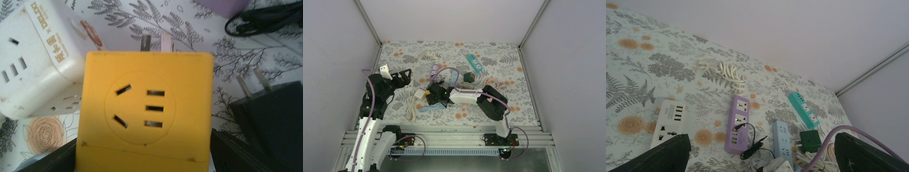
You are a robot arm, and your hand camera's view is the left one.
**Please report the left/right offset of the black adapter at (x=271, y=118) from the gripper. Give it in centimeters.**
Right: 6.4 cm

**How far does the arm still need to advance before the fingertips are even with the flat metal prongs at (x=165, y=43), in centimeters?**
4.9 cm

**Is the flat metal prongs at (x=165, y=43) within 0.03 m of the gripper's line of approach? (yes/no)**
No

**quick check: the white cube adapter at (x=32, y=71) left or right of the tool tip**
Left

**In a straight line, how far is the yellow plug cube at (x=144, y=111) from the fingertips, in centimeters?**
4.0 cm

